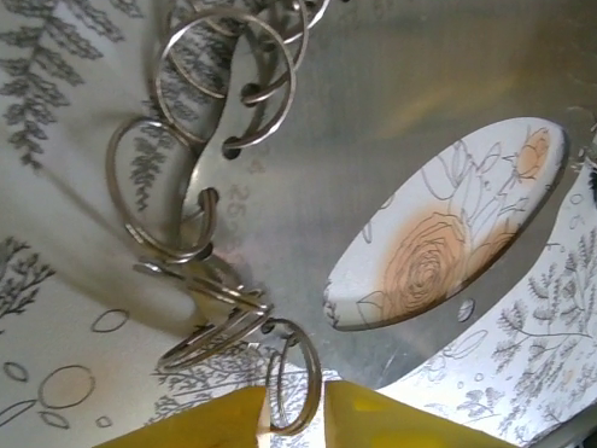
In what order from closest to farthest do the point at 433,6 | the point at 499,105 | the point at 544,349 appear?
1. the point at 433,6
2. the point at 499,105
3. the point at 544,349

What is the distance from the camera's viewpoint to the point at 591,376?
0.939ft

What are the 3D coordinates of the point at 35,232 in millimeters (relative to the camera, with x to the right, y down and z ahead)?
(-40, 1, 70)

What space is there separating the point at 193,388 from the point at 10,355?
0.037m

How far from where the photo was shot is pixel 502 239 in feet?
0.532

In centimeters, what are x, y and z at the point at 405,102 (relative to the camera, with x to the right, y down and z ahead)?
(2.5, -2.8, 11.0)

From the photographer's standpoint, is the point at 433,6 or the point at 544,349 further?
the point at 544,349

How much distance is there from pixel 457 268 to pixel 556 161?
0.058m

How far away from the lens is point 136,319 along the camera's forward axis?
0.280 feet

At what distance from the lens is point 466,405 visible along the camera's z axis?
186 millimetres

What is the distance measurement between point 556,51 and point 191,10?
0.118m

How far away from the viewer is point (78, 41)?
67mm

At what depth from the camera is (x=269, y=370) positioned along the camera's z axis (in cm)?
11.1

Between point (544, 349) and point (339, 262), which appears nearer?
point (339, 262)

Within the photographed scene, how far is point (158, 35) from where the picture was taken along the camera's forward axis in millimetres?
73

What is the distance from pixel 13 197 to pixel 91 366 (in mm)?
33

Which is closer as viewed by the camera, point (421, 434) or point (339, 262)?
point (421, 434)

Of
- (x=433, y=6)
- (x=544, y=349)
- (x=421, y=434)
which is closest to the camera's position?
(x=421, y=434)

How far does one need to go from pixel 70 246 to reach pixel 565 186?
17.4 cm

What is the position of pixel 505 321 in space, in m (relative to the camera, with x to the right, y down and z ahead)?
(0.082, 0.038, 0.185)

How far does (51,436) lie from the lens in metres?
0.082

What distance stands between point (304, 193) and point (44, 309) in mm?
54

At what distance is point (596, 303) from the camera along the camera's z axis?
0.247 meters
